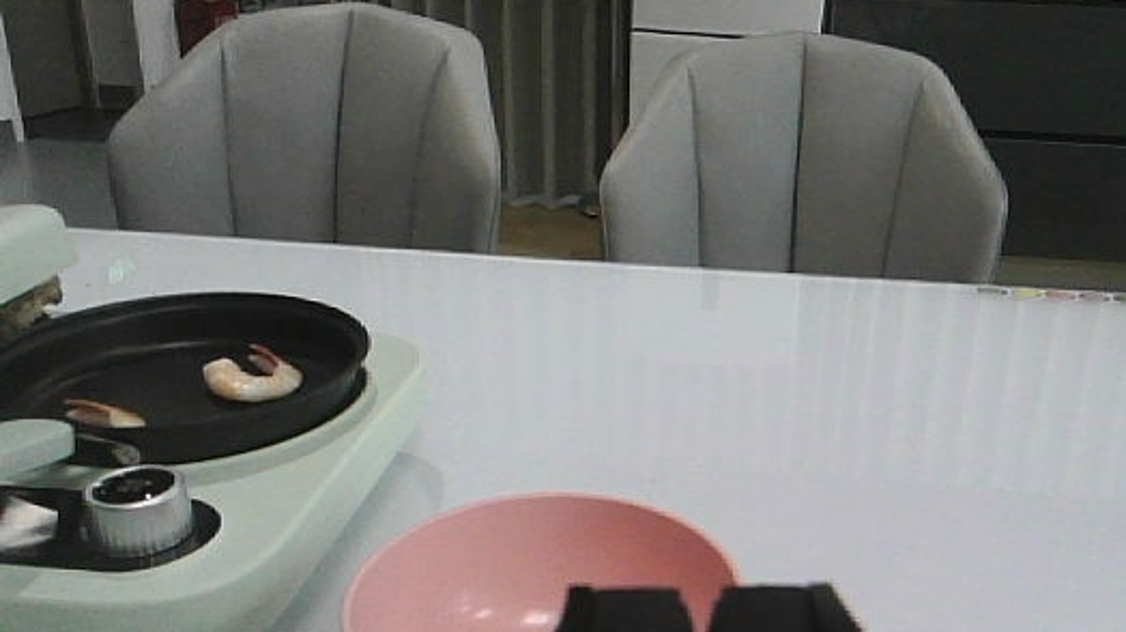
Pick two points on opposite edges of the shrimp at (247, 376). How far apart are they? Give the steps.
Actual span ≈ 3.8 cm
Opposite edges: (210, 389), (288, 363)
Span in pixels = √((288 - 210)² + (389 - 363)²) = 82 px
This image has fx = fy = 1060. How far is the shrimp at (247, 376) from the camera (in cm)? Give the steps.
Distance = focal length · actual span / span in pixels = 1060 · 3.8 / 82 = 49.1 cm
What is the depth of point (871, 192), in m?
1.320
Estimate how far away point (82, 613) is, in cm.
34.6
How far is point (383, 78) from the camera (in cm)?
133.8
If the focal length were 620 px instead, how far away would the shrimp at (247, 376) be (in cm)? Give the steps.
Distance = focal length · actual span / span in pixels = 620 · 3.8 / 82 = 28.7 cm
